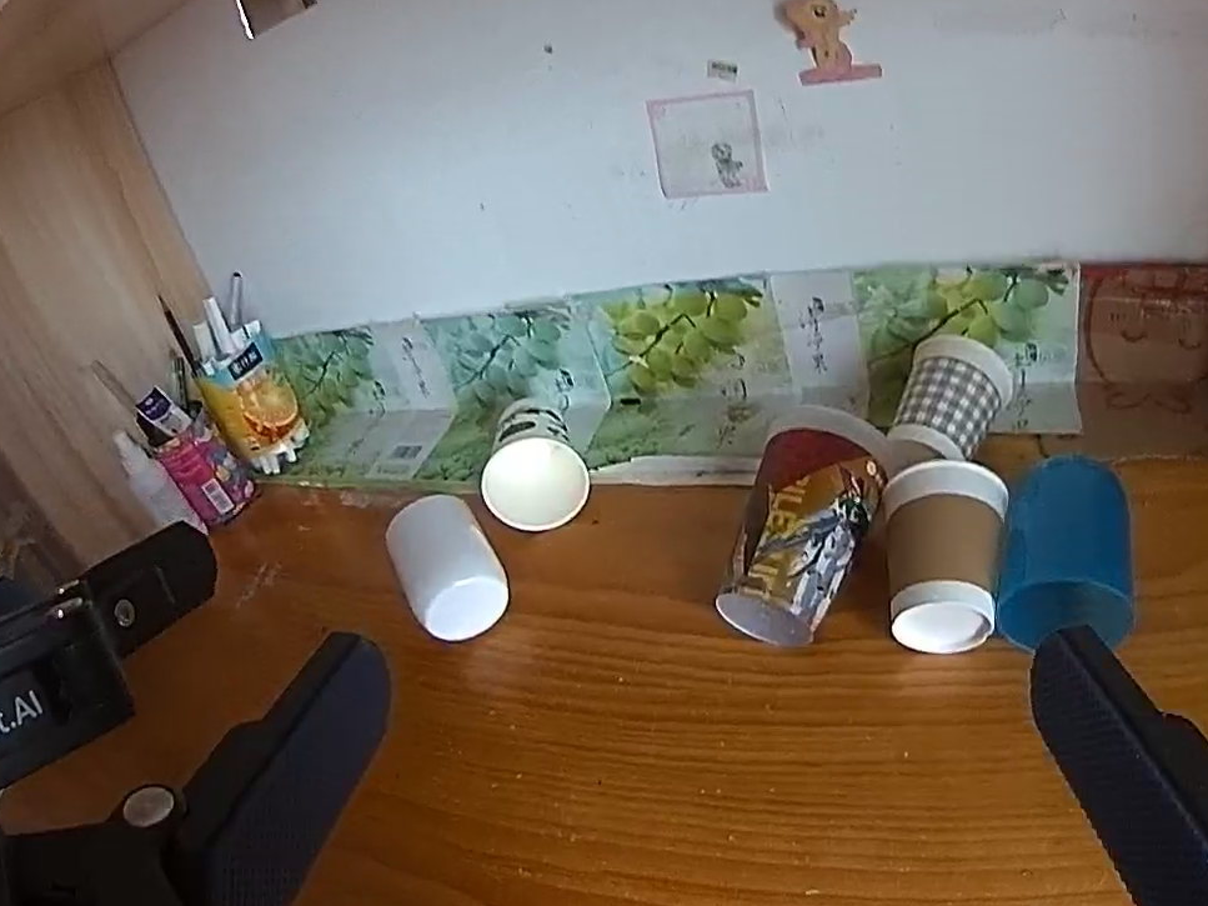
- Starting at the plain cup located at <449, 569> in the picture, which horizontal direction leads toward the paper cup located at <948, 507>, right or left?
A) left
B) right
- B
- A tray lid slides in from the camera's right side. Which is hidden last: the paper cup located at <948, 507> or the plain cup located at <449, 569>?
A) the plain cup
B) the paper cup
- A
